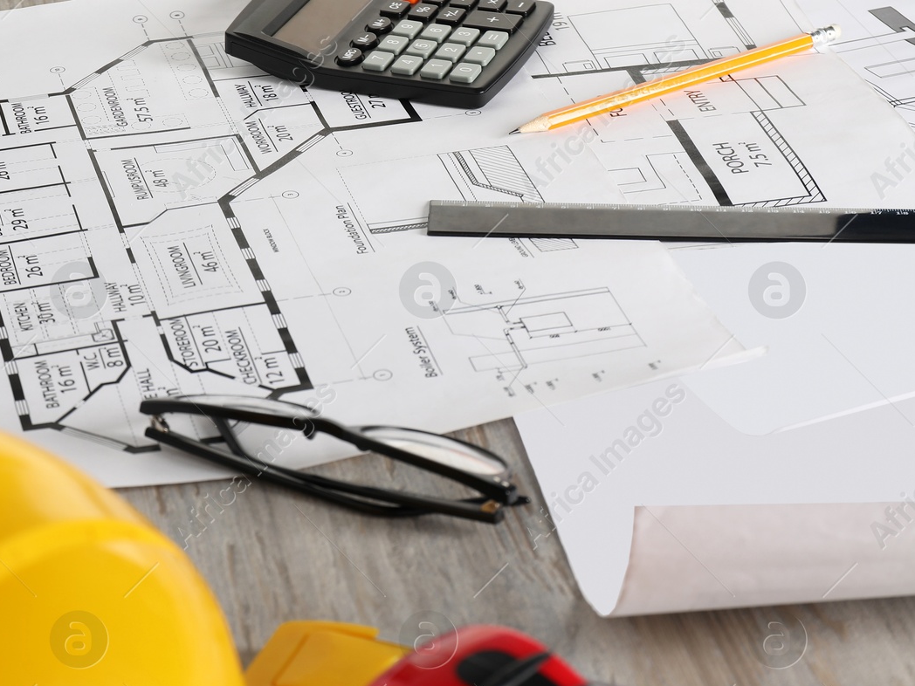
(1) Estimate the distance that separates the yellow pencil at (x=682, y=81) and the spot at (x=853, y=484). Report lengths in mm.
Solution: 291 mm
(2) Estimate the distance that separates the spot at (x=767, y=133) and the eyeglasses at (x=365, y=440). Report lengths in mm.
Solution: 301 mm
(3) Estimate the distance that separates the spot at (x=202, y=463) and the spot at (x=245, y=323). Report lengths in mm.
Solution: 87 mm
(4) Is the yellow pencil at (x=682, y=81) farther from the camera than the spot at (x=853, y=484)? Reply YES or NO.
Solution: YES
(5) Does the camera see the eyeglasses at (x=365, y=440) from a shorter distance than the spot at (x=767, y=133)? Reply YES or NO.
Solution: YES
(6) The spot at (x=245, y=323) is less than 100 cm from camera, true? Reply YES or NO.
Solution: YES
